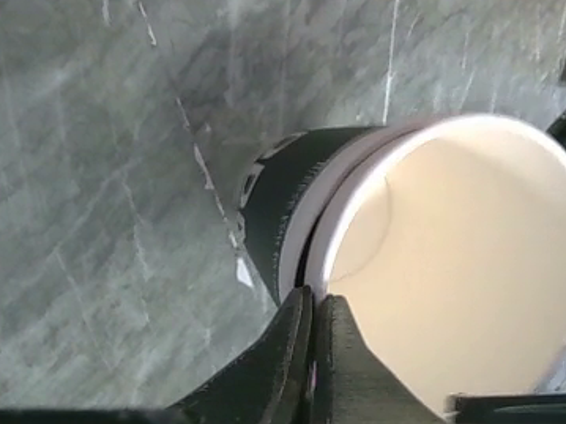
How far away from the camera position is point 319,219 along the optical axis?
0.149m

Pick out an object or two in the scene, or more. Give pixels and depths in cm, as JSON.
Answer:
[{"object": "takeout coffee cup", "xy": [459, 260], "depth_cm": 20.4}]

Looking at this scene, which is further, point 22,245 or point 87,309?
point 87,309

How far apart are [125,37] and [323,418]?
173 mm

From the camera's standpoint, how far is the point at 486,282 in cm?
19.5

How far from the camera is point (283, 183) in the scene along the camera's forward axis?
0.619 feet

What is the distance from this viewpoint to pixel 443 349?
194mm

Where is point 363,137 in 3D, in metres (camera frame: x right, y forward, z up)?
(0.022, 0.168, 0.020)

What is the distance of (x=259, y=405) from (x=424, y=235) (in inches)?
5.82

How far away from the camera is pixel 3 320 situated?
0.222m

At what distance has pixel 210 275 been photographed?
0.286 metres

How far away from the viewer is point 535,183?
0.556ft

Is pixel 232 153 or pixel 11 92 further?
pixel 232 153

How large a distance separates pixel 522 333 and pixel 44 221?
16.2 centimetres

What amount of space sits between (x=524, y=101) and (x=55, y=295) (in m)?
0.367

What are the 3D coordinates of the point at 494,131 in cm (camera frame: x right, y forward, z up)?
(5.4, 15.4, 2.1)

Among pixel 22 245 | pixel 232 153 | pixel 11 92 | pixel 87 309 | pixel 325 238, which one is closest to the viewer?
pixel 325 238

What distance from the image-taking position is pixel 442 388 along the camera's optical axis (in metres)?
0.181
